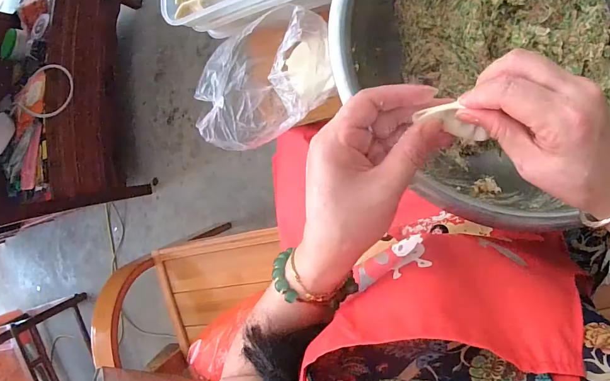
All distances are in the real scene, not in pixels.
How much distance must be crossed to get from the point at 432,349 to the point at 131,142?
1.236 m

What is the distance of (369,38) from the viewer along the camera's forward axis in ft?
1.301

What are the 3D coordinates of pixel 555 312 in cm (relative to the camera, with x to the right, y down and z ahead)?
(16.4, 8.1, 21.0)

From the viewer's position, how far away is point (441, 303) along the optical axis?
21.2 centimetres

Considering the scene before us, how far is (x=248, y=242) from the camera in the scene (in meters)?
0.687

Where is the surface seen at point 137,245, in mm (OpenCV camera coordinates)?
(-613, 173, 1292)

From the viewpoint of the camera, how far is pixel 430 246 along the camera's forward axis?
0.286 meters

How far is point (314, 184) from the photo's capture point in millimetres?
243

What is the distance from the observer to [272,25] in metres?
0.494

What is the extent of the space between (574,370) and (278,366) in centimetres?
18.9

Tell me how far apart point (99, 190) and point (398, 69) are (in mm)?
1001

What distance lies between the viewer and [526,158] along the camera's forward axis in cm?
20.4

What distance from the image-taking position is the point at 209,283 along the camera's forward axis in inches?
35.87

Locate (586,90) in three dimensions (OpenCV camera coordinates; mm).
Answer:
(145, -60, 163)

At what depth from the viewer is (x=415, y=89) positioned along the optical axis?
0.238 m
